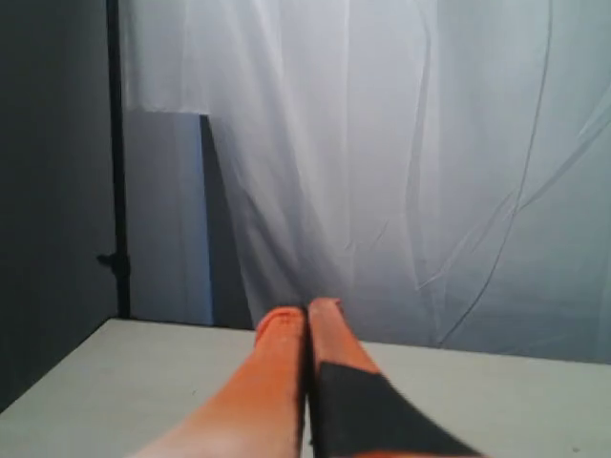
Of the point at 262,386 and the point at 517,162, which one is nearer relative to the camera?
the point at 262,386

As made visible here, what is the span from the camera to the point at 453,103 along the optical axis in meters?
0.73

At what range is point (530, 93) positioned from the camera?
2.328 feet

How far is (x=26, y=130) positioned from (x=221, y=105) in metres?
0.31

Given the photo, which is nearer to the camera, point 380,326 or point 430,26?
point 430,26

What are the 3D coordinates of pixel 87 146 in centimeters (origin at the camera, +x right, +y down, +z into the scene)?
(-38.6, -11.0, 84.3)

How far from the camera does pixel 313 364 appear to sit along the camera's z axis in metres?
0.10

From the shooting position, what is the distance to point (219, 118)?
863 mm

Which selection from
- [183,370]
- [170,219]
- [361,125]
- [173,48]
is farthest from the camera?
[170,219]

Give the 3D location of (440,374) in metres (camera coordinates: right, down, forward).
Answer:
(0.188, 0.230, 0.654)

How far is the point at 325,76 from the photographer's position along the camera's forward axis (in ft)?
2.51

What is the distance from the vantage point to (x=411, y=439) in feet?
0.21

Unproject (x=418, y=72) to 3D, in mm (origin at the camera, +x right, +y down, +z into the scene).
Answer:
(177, -210, 729)

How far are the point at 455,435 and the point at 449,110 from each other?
460 mm

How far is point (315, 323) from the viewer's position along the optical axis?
100 millimetres

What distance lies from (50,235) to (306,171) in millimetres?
459

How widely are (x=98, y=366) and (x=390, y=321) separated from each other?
0.50 metres

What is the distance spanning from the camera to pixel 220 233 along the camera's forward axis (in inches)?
40.39

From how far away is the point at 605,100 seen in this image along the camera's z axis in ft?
2.29

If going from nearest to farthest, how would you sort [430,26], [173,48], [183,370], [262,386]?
[262,386] → [183,370] → [430,26] → [173,48]

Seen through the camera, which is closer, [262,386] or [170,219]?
[262,386]

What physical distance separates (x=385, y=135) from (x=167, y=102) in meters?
0.41

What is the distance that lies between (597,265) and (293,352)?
0.84m
